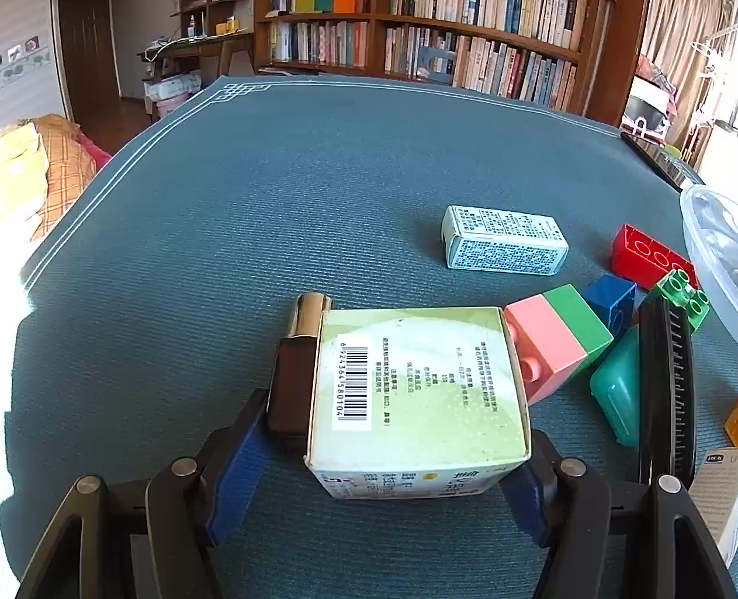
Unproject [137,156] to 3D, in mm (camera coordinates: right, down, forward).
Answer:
(-218, -135, 268)

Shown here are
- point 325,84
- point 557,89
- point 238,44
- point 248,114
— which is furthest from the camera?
point 238,44

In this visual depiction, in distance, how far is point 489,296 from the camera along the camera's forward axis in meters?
0.17

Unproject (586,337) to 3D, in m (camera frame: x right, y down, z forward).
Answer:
(0.081, 0.014, 0.117)

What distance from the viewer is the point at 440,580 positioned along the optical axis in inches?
3.40

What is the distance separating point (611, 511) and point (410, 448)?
5.3cm

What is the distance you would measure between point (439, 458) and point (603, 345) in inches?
3.38

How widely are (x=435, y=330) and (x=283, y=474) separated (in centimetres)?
7.1

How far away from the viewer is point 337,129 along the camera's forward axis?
299mm

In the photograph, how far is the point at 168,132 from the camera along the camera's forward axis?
0.30m

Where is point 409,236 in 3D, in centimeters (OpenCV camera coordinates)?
(2.2, -3.5, 19.6)

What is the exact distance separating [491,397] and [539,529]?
3.5 centimetres

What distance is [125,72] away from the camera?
2887 mm

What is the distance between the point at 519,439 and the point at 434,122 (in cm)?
33.2

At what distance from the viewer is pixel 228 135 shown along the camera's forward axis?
0.29m

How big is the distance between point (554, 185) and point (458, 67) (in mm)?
1103

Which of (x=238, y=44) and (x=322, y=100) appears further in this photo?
(x=238, y=44)

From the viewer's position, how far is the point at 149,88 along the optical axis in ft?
6.72

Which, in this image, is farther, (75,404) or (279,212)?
(279,212)

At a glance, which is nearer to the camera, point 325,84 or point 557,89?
point 325,84

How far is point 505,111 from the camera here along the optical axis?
0.39m

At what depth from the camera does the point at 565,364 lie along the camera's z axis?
0.356 feet

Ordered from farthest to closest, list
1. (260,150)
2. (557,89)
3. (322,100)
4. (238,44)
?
(238,44) → (557,89) → (322,100) → (260,150)
